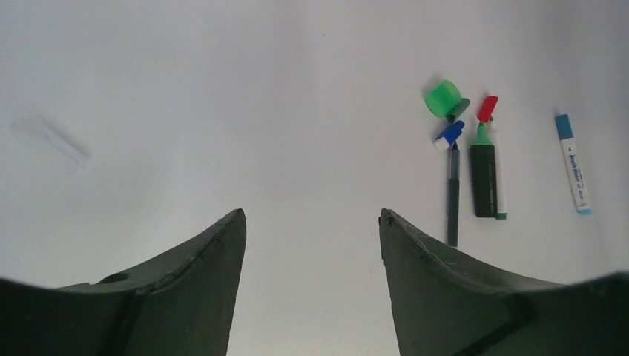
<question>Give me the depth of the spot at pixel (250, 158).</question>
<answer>I'd estimate 24.8 centimeters.</answer>
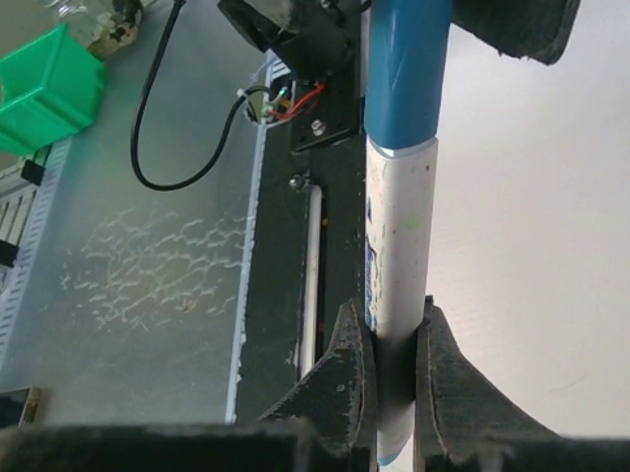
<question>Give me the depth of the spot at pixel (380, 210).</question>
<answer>I'd estimate 10.0 centimeters.</answer>
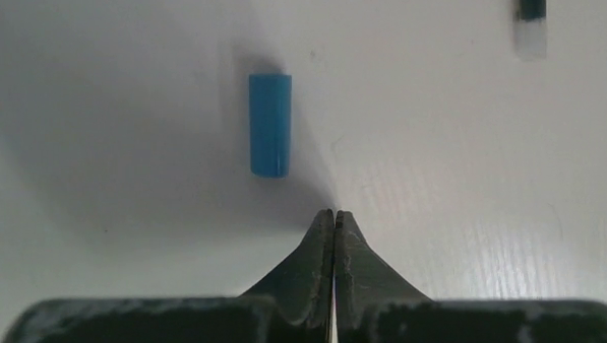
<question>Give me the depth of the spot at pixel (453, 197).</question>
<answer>I'd estimate 16.7 centimeters.</answer>
